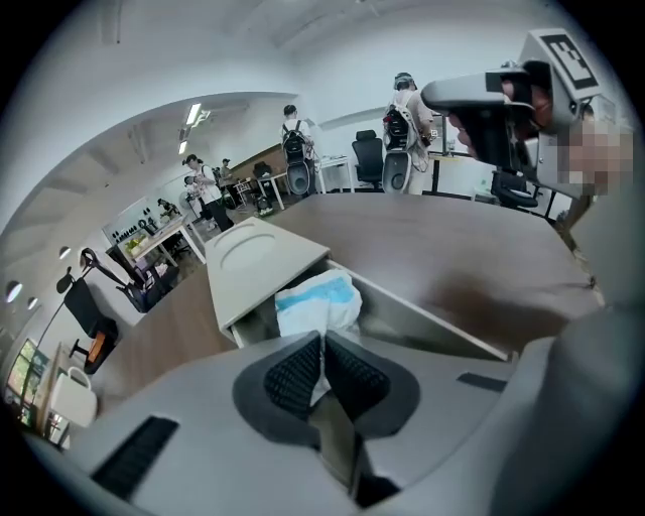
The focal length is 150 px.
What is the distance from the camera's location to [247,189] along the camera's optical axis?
4.618 metres

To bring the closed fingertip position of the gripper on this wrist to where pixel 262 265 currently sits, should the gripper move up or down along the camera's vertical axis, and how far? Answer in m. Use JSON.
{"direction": "up", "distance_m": 0.045}

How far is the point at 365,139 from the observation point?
211.8cm

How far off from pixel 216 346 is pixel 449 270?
32.4 cm

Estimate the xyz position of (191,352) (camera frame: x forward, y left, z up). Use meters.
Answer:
(0.153, 0.181, -0.132)

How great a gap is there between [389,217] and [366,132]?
2.728 metres

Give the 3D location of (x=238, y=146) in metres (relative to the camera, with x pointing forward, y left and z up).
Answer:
(3.839, 2.634, 3.547)

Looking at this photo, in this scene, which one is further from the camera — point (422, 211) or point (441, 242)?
point (422, 211)

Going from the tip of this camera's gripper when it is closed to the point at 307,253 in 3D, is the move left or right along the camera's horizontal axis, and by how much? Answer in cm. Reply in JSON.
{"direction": "left", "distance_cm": 2.1}

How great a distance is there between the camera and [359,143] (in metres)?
2.150

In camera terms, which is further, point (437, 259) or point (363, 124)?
point (363, 124)

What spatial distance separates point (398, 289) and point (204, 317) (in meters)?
0.292

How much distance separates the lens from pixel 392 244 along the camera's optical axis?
0.239m

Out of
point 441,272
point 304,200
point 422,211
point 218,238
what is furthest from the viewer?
point 304,200

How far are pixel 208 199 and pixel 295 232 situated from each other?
2.628 m

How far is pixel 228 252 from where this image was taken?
203 millimetres

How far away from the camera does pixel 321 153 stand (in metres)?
2.822

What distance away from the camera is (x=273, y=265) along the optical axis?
0.148 metres

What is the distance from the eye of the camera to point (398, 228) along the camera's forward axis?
0.272 meters

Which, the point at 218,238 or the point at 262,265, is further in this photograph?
the point at 218,238

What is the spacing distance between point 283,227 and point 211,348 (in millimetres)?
322

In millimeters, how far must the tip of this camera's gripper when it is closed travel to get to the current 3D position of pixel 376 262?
136

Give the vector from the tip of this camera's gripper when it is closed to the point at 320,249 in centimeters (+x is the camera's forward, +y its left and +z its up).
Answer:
(3.8, 0.8, 6.2)

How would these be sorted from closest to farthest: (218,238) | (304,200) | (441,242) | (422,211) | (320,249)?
(320,249) → (441,242) → (218,238) → (422,211) → (304,200)

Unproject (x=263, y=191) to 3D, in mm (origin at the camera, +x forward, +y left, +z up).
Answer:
(3727, 1539, 1764)

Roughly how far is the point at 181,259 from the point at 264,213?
6.548 ft

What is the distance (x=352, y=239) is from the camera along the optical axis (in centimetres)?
27.9
